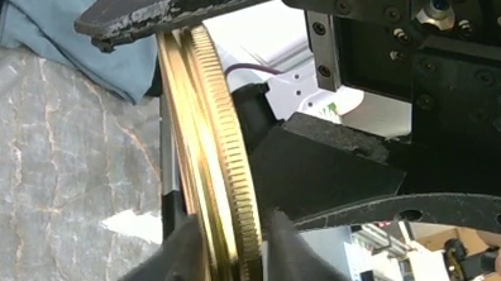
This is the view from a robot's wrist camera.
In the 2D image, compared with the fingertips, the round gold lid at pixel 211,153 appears higher.
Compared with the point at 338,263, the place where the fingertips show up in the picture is higher.
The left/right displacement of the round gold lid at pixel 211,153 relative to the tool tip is 4 mm left.
